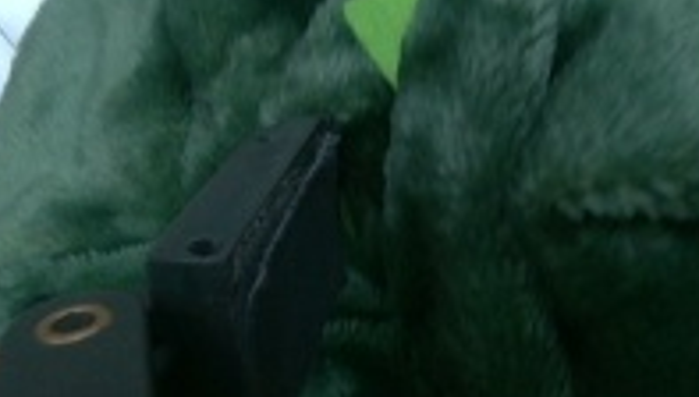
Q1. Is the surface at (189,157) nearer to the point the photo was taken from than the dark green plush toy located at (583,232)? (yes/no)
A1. No.

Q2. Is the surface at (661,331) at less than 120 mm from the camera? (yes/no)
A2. Yes.

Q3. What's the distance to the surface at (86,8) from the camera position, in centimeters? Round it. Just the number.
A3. 16

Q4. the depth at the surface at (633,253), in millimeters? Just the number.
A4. 78

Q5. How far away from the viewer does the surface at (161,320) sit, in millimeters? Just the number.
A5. 71

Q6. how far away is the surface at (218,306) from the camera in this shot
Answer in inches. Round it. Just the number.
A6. 3

